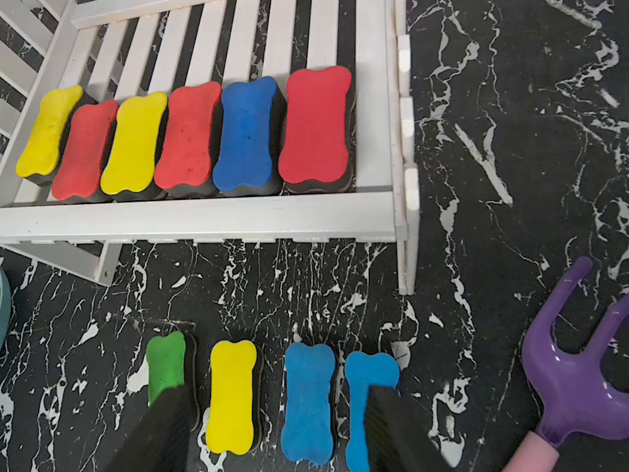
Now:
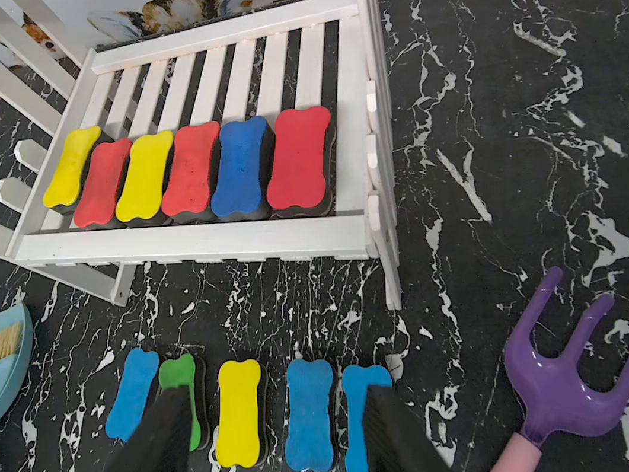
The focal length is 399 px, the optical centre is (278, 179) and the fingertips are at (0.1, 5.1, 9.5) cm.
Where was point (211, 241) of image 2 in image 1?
[212, 218]
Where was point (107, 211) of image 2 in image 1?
[90, 183]
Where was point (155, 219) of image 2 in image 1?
[146, 192]
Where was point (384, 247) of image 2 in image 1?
[408, 229]
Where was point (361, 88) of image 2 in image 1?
[387, 46]
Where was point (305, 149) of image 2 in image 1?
[322, 115]
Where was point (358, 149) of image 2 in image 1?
[383, 116]
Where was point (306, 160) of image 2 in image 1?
[323, 128]
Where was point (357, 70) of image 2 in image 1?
[379, 28]
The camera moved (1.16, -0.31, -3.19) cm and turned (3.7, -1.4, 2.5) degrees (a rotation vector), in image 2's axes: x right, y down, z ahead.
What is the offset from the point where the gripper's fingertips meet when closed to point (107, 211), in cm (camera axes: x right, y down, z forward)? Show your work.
Match in image 1: (90, 183)
Lens distortion: small
Corrected for the turn = (90, 183) rotated by (-3.7, 1.4, -2.5) degrees = (102, 217)
Disparity in y = 217 - 211 = 6 px, too small to triangulate
Depth ≈ 29.2 cm
Right of the camera = (x - centre x) · depth / focal length = (107 - 278) · 29.2 / 399 = -12.5 cm
Down from the camera = (y - centre y) · depth / focal length = (211 - 179) · 29.2 / 399 = 2.3 cm
Offset = (right, down, depth) - fingertips = (-12.5, 2.3, 29.2) - (0.1, 5.1, 9.5) = (-12.6, -2.8, 19.7) cm
If I closed now, would that point be between the fingertips? no
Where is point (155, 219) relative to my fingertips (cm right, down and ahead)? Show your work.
Match in image 1: (146, 192)
Lens distortion: small
Corrected for the turn = (146, 192) rotated by (-3.7, 1.4, -2.5) degrees = (157, 223)
Disparity in y = 223 - 219 = 4 px, too small to triangulate
Depth ≈ 28.8 cm
Right of the camera ≈ -8.9 cm
Down from the camera ≈ 2.7 cm
Offset = (right, down, depth) - fingertips = (-8.9, 2.7, 28.8) - (0.1, 5.1, 9.5) = (-9.0, -2.4, 19.3) cm
If I closed now, would that point be between the fingertips? no
